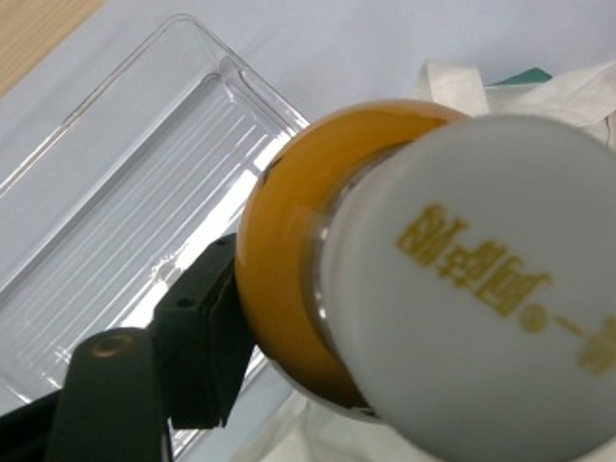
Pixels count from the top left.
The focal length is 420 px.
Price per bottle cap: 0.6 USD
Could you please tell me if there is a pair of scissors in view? No, I don't see any scissors.
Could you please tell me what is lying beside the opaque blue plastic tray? The tray is actually clear, not blue.
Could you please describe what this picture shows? A dark gripper is by an amber-coloured container with a white lid bearing gold characters, with a clear plastic tray and some pale fabric on a light surface around it.
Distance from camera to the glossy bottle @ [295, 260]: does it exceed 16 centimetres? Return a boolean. False
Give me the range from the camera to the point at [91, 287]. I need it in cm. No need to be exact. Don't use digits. Thirty centimetres
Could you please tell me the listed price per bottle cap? The listed price is 0.6 USD per bottle cap.
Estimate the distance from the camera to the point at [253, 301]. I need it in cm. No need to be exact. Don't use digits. Eight centimetres
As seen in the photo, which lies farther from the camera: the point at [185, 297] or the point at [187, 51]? The point at [187, 51]
